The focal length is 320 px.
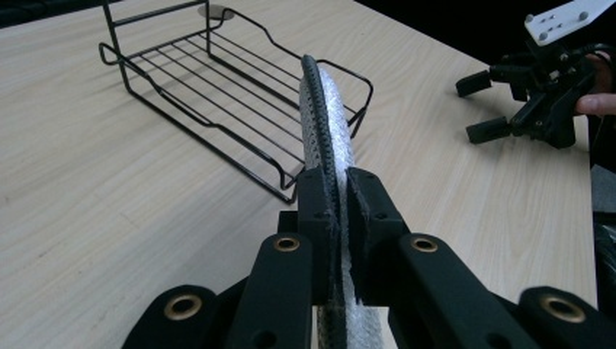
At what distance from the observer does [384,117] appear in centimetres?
36.5

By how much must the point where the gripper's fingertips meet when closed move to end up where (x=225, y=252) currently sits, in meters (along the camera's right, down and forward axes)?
(-0.067, 0.047, 0.106)

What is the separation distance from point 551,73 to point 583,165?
0.14 m

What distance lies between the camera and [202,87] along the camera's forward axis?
1.076ft

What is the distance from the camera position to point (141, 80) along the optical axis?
1.035 feet

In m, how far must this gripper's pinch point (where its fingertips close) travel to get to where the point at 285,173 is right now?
0.16

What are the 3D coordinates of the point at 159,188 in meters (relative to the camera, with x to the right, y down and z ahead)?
(-0.114, 0.010, 0.241)

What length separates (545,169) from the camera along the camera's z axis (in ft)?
1.20

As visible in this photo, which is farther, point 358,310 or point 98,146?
point 98,146

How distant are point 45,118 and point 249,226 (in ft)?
0.64

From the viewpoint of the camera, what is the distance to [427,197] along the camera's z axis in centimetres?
29.6

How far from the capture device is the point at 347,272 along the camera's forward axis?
92 mm

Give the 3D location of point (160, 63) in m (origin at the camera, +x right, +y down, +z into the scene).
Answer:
(-0.160, -0.121, 0.341)

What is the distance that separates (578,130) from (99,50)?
615 mm

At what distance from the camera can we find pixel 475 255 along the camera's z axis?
0.27 m

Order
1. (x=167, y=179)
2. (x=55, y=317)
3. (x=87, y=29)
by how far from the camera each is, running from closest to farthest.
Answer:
(x=55, y=317) → (x=167, y=179) → (x=87, y=29)

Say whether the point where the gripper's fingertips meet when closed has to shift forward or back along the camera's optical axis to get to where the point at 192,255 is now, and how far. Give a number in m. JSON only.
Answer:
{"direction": "forward", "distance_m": 0.101}

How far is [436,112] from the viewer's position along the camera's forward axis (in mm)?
395

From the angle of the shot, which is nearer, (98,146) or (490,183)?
(98,146)

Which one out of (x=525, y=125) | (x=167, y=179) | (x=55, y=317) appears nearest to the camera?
(x=55, y=317)

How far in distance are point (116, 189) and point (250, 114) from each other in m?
0.14

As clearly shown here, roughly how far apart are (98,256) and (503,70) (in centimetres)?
46.0

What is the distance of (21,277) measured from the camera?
0.604ft

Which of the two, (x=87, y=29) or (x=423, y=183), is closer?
(x=423, y=183)

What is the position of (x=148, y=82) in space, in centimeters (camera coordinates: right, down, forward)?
(-14.9, -8.6, 29.3)

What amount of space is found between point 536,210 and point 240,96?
1.068 feet

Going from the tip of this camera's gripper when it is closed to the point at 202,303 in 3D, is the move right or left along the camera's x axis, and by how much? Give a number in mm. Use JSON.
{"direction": "left", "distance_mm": 29}
